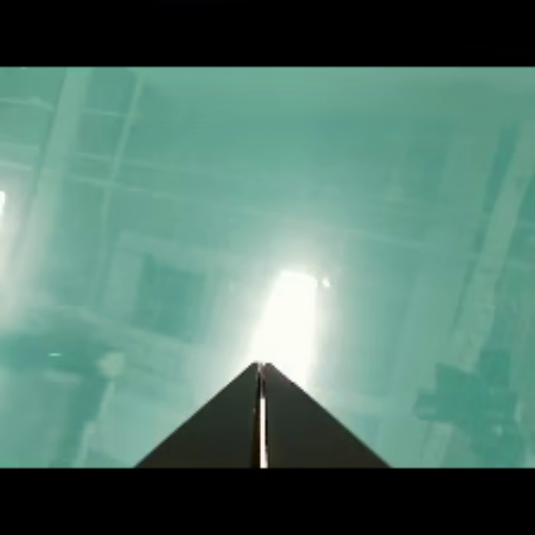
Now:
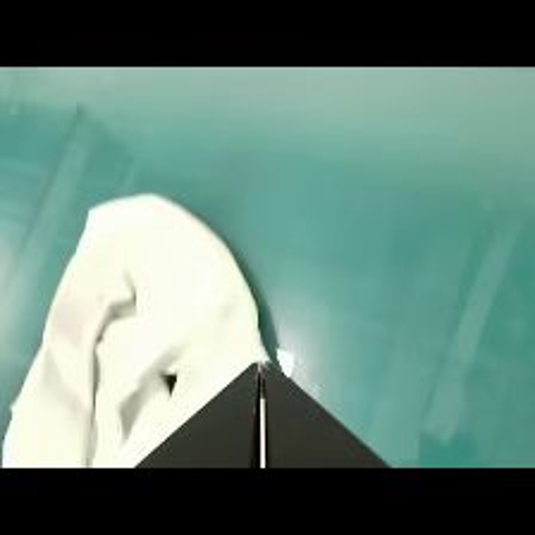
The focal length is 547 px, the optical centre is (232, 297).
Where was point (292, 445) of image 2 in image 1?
on the gripper
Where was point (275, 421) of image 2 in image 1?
on the gripper
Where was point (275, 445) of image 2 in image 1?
on the gripper
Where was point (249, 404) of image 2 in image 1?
on the gripper
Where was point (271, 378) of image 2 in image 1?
on the gripper
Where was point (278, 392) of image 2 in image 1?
on the gripper
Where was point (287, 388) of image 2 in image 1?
on the gripper
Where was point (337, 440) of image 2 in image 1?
on the gripper
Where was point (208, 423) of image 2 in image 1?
on the gripper
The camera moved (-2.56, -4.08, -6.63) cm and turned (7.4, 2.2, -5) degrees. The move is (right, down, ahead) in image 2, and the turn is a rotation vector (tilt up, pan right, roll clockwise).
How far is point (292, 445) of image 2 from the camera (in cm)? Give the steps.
Same point in image 1: it moves with the camera, so can't triangulate
Depth ~ 11.3 cm
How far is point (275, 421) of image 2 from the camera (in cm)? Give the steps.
Same point in image 1: it moves with the camera, so can't triangulate
Depth ~ 12.4 cm
